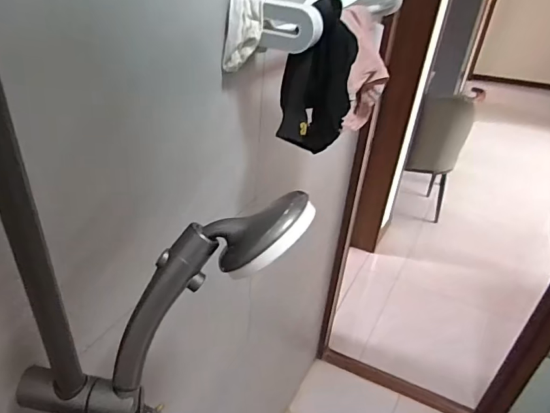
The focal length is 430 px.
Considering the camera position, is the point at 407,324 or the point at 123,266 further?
the point at 407,324

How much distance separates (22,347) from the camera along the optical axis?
1.302 feet

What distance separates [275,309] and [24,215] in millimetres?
1387

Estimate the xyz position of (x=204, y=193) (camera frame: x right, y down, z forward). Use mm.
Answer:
(-110, -18, 658)

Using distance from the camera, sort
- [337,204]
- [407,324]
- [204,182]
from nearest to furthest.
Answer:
[204,182]
[337,204]
[407,324]

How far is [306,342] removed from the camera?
1805mm

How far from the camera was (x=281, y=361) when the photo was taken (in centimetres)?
167.8

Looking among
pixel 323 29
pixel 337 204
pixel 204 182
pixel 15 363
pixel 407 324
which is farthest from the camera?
pixel 407 324

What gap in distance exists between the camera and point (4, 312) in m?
0.36

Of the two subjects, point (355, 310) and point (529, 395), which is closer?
point (529, 395)

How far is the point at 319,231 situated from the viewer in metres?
1.64

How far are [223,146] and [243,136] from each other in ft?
0.22

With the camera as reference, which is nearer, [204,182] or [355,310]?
[204,182]

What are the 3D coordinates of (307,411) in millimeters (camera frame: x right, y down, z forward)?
(134, 878, 1775)

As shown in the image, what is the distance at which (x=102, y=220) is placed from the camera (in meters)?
0.46

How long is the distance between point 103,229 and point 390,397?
66.48 inches

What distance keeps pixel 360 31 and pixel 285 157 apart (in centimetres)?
27.8

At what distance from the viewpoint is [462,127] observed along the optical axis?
107.99 inches

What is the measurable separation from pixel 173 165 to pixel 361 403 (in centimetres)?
159.2

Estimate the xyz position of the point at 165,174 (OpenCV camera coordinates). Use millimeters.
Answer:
(-147, -40, 567)

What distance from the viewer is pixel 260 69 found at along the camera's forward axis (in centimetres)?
72.2

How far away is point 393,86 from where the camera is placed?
2351mm

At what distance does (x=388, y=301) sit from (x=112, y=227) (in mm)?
2318
